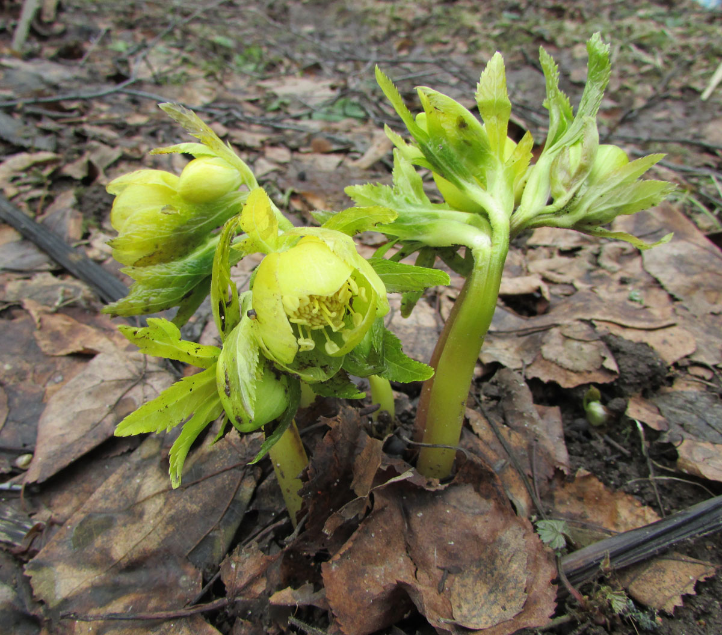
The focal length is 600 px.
Camera-wise, the dried brown leaf at (147, 533) or the serrated green leaf at (174, 230), which is closer?
the serrated green leaf
What's the 3D distance the dried brown leaf at (147, 533) to the spot at pixel (233, 498)? A rough figure will do. Spell it out.
twenty-six millimetres
The green hellebore flower at (172, 210): less than 73 millimetres from camera? Reply YES or NO.
NO
how far the green hellebore flower at (172, 210) from the serrated green leaf at (174, 230)
A rough figure will do. Spell it out.
five millimetres
